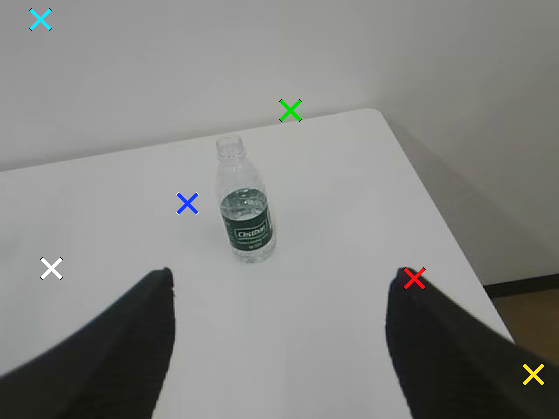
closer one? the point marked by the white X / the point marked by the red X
The point marked by the red X

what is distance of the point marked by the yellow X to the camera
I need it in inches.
~2.7 in

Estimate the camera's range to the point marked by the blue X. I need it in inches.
~25.7 in

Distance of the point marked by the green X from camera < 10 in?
No

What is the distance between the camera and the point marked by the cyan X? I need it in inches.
~24.6 in

